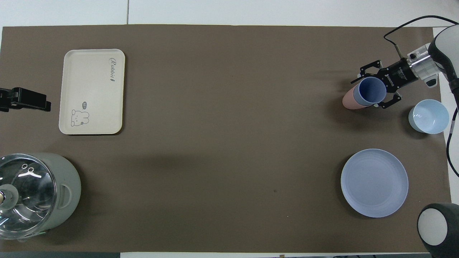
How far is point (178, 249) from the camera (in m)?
0.814
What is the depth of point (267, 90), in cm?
87.5
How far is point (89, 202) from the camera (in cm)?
82.1
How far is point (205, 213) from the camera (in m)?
0.823
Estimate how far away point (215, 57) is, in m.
0.889
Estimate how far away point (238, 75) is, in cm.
88.4
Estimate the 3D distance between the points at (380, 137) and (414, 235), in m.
0.338
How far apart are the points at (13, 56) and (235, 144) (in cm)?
86.3
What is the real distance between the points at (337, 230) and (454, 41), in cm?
61.3
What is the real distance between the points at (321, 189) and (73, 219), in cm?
84.0
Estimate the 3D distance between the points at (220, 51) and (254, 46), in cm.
12.3
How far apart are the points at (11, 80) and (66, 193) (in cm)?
49.7
